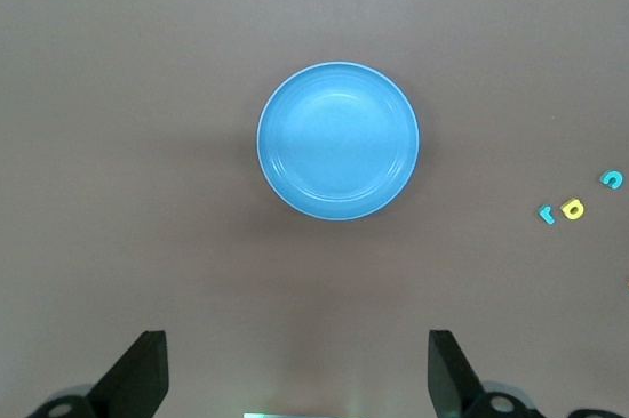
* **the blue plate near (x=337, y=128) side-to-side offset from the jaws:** right: 2.3 centimetres
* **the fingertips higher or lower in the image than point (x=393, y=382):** higher
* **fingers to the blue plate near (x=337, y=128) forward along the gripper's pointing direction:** 40.0 centimetres
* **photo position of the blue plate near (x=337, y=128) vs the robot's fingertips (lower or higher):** higher
